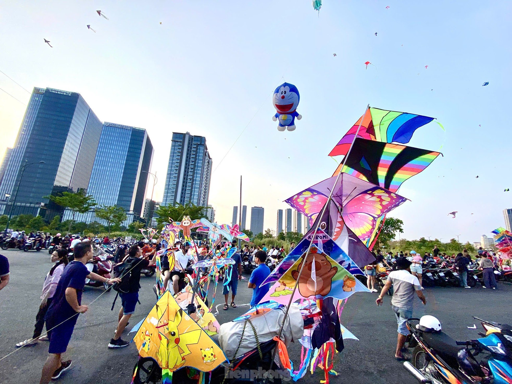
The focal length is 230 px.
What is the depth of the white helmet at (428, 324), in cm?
299.2
